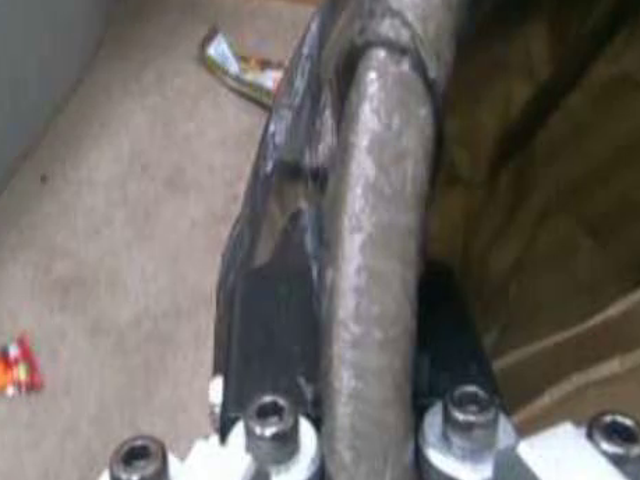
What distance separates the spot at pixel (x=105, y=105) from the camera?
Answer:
93.0 cm
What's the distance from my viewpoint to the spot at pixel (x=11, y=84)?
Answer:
78.8 cm
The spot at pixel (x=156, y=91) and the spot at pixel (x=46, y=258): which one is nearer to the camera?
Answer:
The spot at pixel (x=46, y=258)
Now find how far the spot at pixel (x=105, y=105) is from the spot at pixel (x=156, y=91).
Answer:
7.5 cm
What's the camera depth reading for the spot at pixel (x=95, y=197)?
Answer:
81.6 cm
